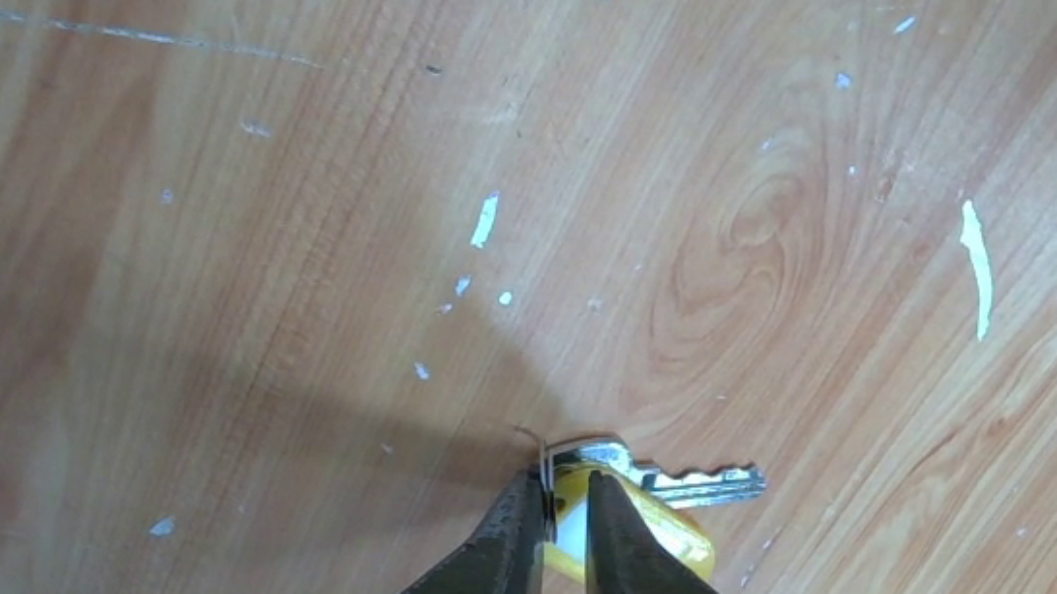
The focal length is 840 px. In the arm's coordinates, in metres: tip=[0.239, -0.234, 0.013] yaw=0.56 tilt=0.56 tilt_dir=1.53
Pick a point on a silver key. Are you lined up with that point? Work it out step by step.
Silver key: at (703, 488)
Spot straight below the gripper: (553, 471)
Offset right in the image ≈ 0.032 m
Offset up in the image ≈ -0.011 m
Image right, in the arm's axes = (cos(yaw), sin(yaw)) = (cos(0.56), sin(0.56)) = (0.847, 0.531)
Image up, in the arm's axes = (-sin(yaw), cos(yaw)) = (-0.531, 0.847)
Move = offset right * image right + offset up * image up = 0.032 * (0.847, 0.531) + (-0.011) * (-0.531, 0.847) = (0.033, 0.008) m
Target = tip + move = (0.239, -0.234) + (0.033, 0.008) = (0.272, -0.226) m
Length of the move = sqrt(0.033^2 + 0.008^2) = 0.034 m
Lined up (within 0.02 m)? 0.034 >= 0.02, so no
